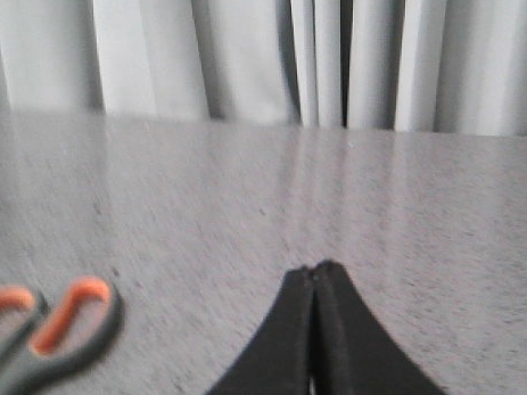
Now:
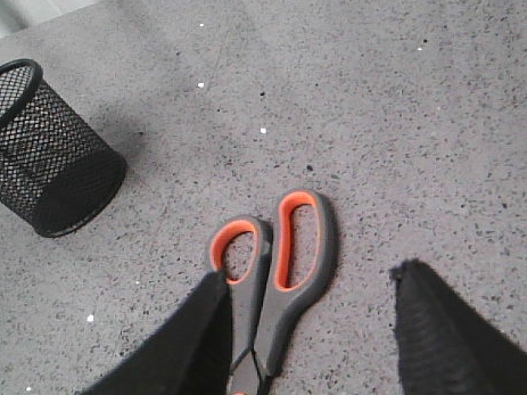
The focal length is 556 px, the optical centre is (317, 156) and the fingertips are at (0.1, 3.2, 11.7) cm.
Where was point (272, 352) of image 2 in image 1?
out of view
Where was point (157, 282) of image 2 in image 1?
out of view
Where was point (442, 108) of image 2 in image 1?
[259, 259]
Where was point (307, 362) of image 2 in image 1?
out of view
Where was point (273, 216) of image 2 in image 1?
[58, 295]
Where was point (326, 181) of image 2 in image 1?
[128, 287]
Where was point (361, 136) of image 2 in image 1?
[178, 260]
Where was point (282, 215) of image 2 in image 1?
[67, 294]
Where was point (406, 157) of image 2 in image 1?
[213, 285]
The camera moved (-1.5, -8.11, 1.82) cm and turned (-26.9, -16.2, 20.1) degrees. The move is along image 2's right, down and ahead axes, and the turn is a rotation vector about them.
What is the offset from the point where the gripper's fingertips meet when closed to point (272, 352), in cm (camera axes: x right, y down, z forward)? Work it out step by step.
Match in image 1: out of view, so can't triangulate
Depth by eye ~ 26.0 cm
Right of the camera = (x - centre x) * depth / focal length = (272 - 317) * 26.0 / 556 = -2.1 cm
Down from the camera = (y - centre y) * depth / focal length = (352 - 156) * 26.0 / 556 = 9.2 cm
Offset = (right, down, depth) - fingertips = (-2.1, 9.2, 26.0) - (0.1, 3.2, 11.7) = (-2.2, 6.0, 14.3) cm
Would the fingertips close on that exact spot? no
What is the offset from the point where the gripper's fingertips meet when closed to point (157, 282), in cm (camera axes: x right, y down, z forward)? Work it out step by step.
Match in image 1: out of view, so can't triangulate
Depth by eye ~ 32.9 cm
Right of the camera = (x - centre x) * depth / focal length = (157 - 317) * 32.9 / 556 = -9.5 cm
Down from the camera = (y - centre y) * depth / focal length = (282 - 156) * 32.9 / 556 = 7.5 cm
Offset = (right, down, depth) - fingertips = (-9.5, 7.5, 32.9) - (0.1, 3.2, 11.7) = (-9.6, 4.3, 21.2) cm
Would the fingertips close on that exact spot? no
